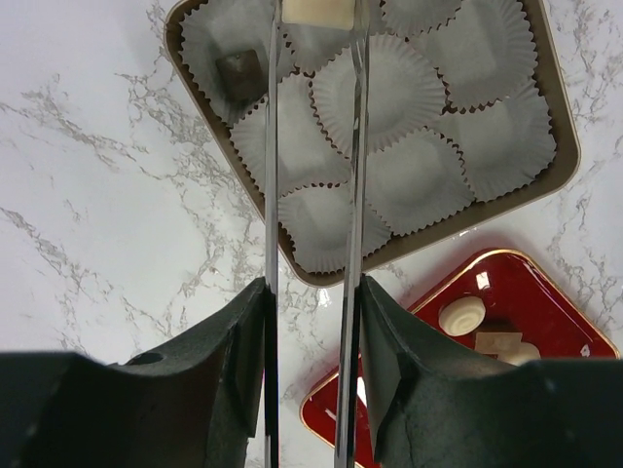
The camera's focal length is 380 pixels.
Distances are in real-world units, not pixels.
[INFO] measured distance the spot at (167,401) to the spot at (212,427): 0.022 m.
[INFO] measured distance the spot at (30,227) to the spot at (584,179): 0.429 m.
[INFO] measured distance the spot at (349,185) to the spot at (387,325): 0.172 m.
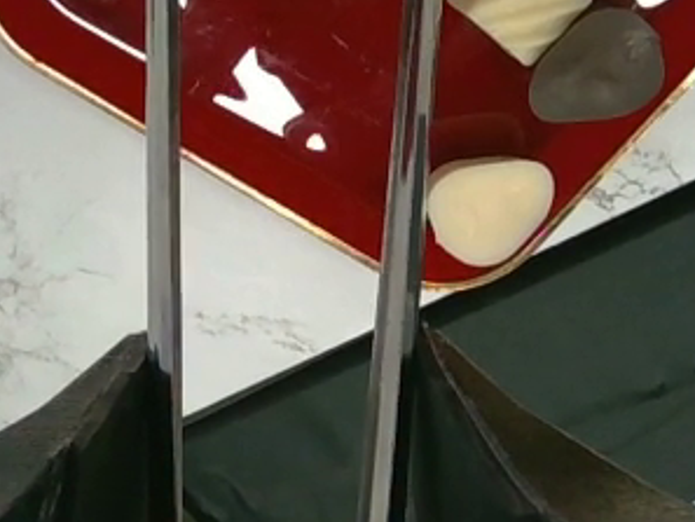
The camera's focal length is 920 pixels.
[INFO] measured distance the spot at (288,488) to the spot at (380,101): 0.147 m.
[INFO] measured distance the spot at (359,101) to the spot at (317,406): 0.109 m.
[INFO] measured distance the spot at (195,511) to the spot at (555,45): 0.204 m.
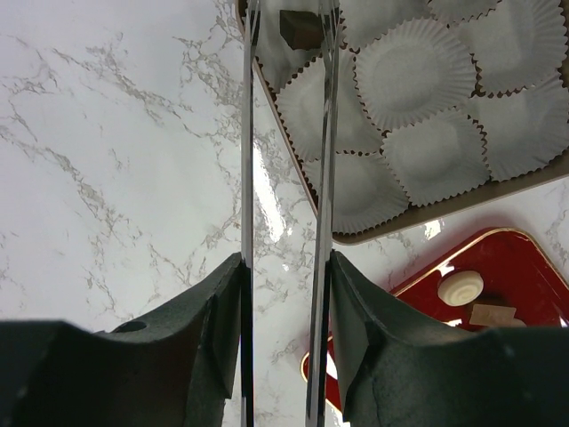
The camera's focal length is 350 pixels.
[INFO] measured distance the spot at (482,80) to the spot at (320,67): 0.110 m.
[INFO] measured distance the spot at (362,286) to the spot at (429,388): 0.053 m.
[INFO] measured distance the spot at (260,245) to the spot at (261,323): 0.084 m.
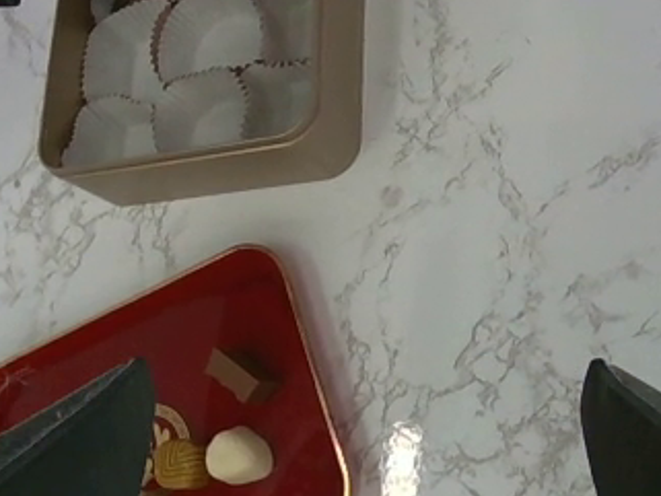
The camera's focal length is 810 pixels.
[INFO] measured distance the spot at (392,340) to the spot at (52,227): 0.257 m.
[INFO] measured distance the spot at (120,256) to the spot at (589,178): 0.289 m.
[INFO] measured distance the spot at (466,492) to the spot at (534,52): 0.233 m.
